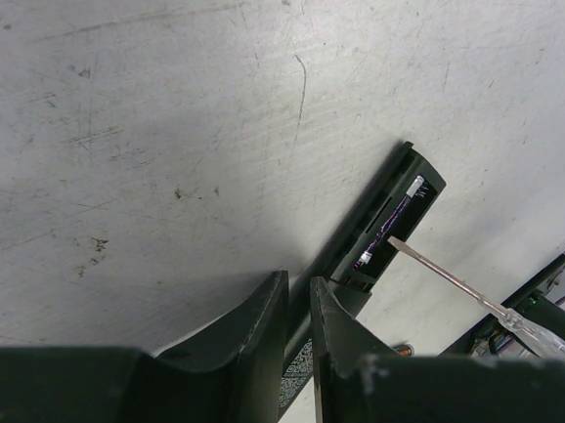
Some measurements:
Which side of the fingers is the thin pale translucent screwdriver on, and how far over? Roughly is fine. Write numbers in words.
One hundred twenty-two millimetres right.
